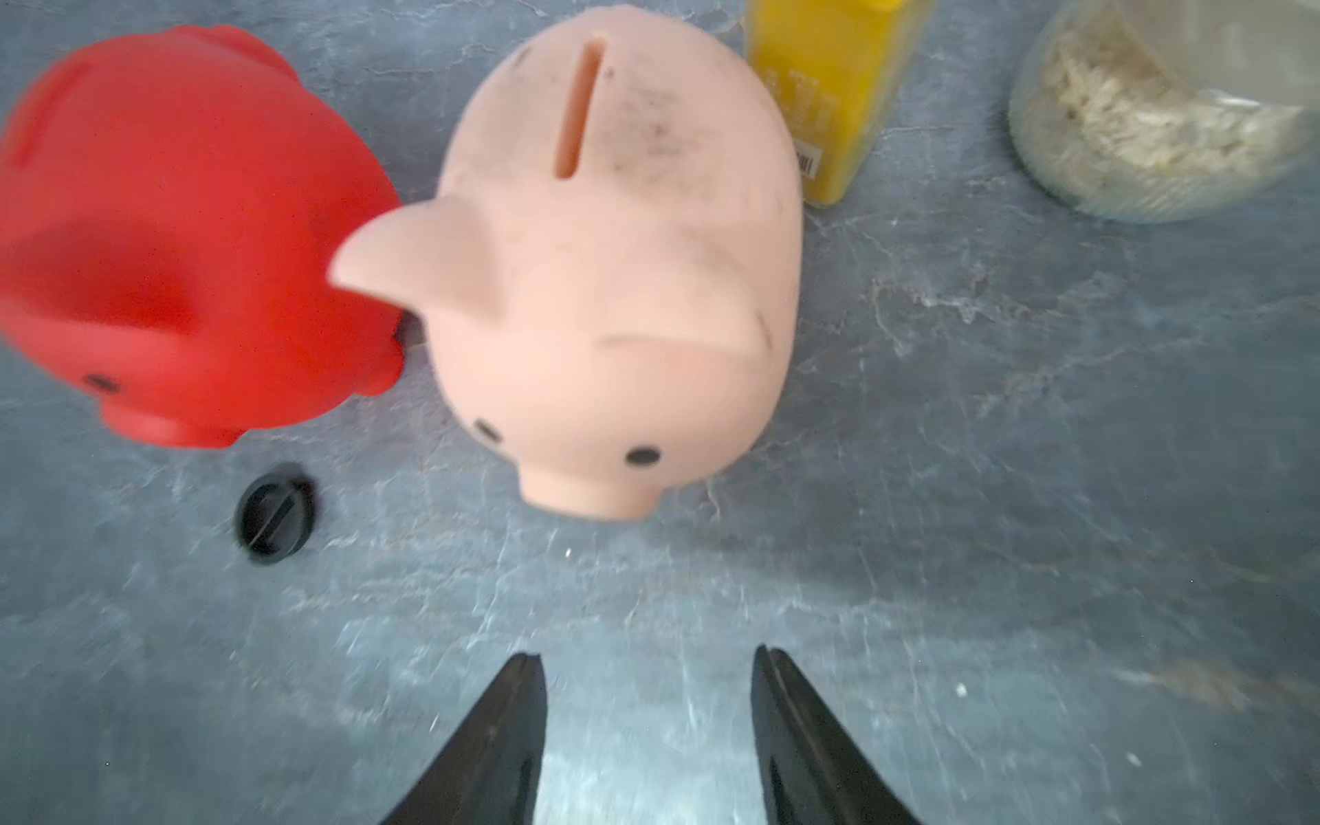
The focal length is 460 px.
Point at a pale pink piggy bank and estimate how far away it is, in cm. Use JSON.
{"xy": [598, 265], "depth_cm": 8.3}
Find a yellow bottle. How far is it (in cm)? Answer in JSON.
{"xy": [827, 49], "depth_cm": 12.1}
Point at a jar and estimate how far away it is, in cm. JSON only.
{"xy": [1166, 95], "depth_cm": 12.4}
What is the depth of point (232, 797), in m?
0.186
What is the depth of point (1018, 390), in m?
0.159
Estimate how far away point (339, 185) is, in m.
0.150
